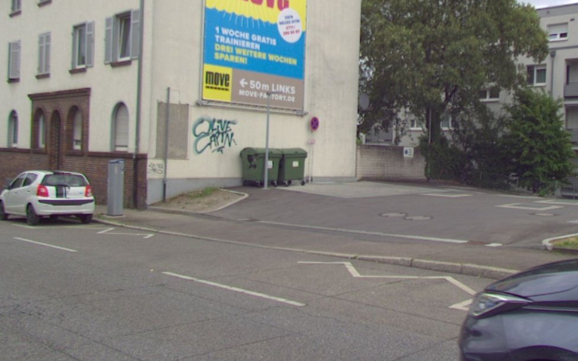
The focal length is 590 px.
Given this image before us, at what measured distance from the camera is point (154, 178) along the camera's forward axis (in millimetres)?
20275

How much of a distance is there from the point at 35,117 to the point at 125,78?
8.01m

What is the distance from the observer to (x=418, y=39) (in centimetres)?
2675

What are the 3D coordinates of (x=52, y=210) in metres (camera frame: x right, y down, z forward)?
(-6.19, 0.76, 16.58)

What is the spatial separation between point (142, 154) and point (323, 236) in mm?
9074

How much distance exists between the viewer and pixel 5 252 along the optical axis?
455 inches

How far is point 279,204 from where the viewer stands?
62.2ft

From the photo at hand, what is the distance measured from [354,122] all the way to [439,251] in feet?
53.7

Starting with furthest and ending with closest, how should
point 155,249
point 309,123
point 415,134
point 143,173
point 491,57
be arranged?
point 415,134, point 491,57, point 309,123, point 143,173, point 155,249

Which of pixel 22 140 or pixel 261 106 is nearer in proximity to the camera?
pixel 261 106

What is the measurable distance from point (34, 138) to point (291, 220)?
631 inches

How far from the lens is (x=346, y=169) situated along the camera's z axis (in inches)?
1045

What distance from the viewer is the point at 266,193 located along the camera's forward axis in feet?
70.5

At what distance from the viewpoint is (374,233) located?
13475 mm

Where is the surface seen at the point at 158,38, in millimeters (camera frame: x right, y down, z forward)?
(-4301, -4595, 20093)

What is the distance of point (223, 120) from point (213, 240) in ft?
28.9

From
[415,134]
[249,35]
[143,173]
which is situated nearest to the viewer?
[143,173]

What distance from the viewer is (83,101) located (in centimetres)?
2370

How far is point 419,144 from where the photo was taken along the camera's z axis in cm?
3706

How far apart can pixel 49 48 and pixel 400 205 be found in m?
17.1

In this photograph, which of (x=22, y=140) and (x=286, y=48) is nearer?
(x=286, y=48)

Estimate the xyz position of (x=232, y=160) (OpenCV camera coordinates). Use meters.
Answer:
(-2.07, -0.73, 22.34)

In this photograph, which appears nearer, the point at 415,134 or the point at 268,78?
the point at 268,78
